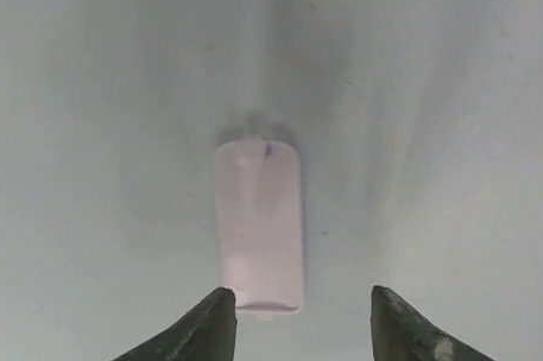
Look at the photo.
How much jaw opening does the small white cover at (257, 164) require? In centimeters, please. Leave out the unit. 2.9
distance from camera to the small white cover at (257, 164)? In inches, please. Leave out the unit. 6.5
